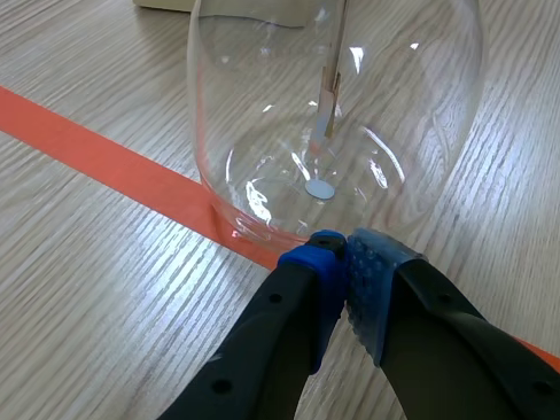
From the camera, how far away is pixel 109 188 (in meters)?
0.181

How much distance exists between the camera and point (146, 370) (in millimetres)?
140

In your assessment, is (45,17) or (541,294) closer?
(541,294)

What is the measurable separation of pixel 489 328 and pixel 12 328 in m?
0.143

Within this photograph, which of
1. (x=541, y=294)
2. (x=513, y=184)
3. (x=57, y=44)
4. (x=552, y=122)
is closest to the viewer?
(x=541, y=294)

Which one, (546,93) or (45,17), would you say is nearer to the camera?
(546,93)

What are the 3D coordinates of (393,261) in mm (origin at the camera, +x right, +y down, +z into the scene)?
(25, 12, 100)

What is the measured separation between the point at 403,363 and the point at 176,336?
7.8cm

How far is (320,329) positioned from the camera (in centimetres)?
10.9

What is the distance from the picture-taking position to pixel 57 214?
0.571ft

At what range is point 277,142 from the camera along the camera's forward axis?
0.185 metres

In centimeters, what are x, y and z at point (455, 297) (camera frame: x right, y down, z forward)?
(3.5, 1.8, 8.8)

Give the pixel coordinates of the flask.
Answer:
(331, 74)

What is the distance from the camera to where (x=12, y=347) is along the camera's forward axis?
0.144 m

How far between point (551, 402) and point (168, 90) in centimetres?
19.9

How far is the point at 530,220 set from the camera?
0.579 ft

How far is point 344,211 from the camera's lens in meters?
0.168

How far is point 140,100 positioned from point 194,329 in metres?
0.115
